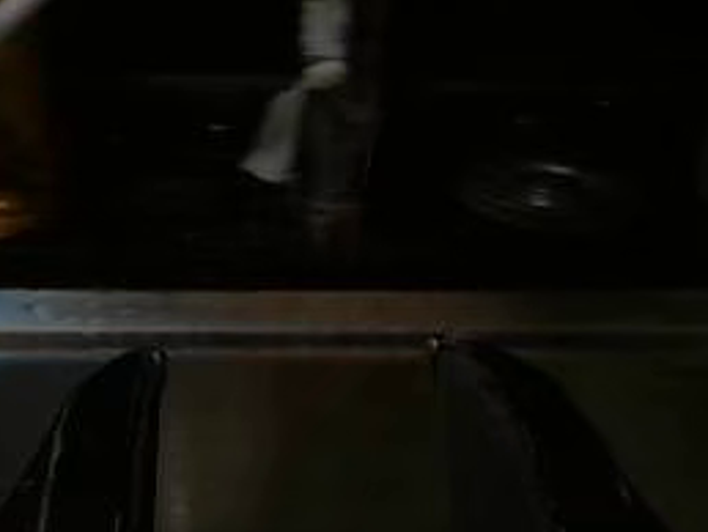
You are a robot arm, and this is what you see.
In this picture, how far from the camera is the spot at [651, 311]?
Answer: 48.3 centimeters
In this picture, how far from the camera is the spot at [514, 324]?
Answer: 46.8 centimeters
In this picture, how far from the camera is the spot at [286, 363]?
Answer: 44.6 centimeters
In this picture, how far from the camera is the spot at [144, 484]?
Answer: 8.3 centimeters
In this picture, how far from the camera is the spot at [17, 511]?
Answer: 7.8 centimeters
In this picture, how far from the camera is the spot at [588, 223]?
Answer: 50.2 centimeters
